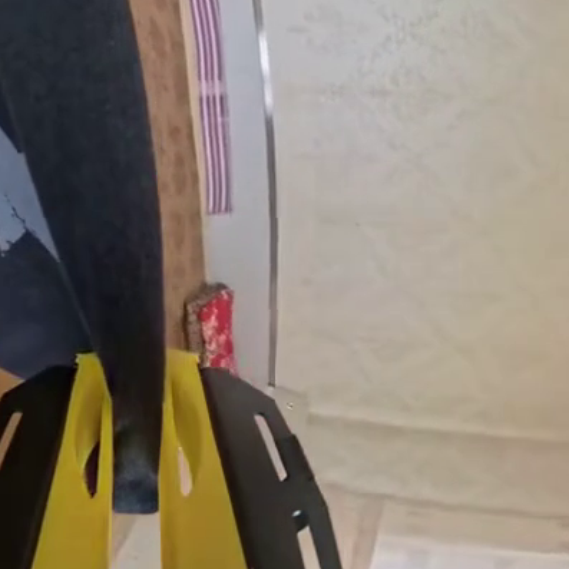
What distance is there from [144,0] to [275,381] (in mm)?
2000

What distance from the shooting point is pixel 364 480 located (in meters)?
2.07

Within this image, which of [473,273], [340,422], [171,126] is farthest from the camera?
[340,422]

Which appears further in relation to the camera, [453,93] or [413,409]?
[413,409]

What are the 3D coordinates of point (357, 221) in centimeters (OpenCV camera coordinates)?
(36.1, -30.6, 201.6)

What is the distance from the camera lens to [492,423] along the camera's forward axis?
2223 mm

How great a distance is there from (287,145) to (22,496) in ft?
6.59

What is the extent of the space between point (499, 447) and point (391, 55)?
2114 mm

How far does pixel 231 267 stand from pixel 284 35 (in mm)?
1184

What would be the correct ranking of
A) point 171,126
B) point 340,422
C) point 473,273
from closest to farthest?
point 171,126 < point 473,273 < point 340,422

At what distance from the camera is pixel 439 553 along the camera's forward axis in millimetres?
1697

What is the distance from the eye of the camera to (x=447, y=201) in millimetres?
1934

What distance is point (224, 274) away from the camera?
2166mm

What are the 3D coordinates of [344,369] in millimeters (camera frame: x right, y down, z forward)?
(345, 450, 2247)

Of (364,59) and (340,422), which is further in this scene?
(340,422)

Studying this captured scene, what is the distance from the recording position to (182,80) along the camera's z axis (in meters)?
1.71

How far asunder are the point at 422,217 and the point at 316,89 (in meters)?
0.76

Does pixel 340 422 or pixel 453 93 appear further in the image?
pixel 340 422

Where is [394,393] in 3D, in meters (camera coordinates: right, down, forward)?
(0.641, 0.575, 2.240)

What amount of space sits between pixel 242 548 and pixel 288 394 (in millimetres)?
2265

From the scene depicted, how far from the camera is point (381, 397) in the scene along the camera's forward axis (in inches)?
88.78

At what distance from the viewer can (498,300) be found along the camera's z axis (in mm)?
2014

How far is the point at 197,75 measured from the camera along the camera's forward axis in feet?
5.88
